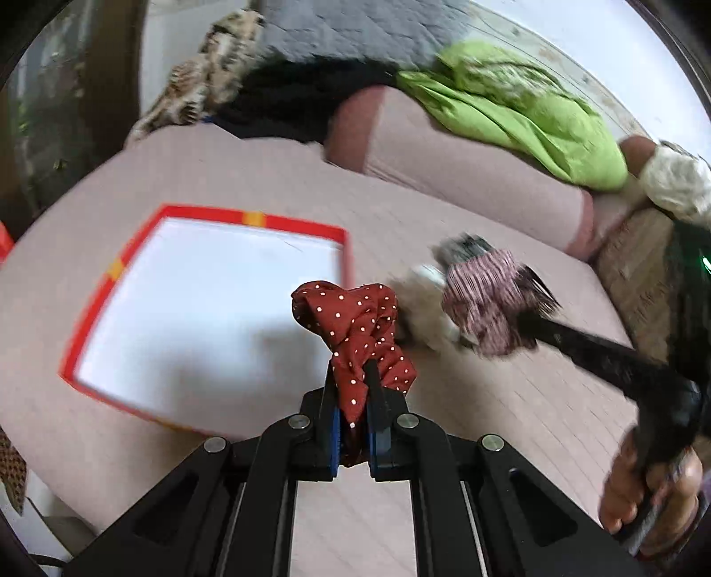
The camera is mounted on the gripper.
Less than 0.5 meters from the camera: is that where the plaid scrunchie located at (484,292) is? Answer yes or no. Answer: yes
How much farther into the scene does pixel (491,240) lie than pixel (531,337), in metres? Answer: 0.347
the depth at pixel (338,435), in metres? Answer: 0.078
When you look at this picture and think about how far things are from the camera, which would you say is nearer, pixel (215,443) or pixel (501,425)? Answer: pixel (215,443)
